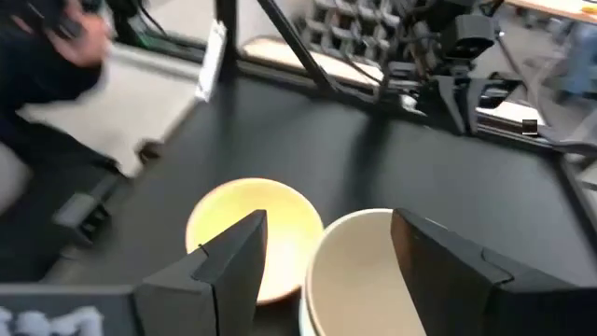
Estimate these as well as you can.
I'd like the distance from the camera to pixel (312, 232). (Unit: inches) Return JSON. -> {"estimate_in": 14.2}
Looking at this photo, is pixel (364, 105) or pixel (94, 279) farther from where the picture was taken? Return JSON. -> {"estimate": "pixel (364, 105)"}
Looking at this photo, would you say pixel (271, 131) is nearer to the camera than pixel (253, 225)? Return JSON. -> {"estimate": false}
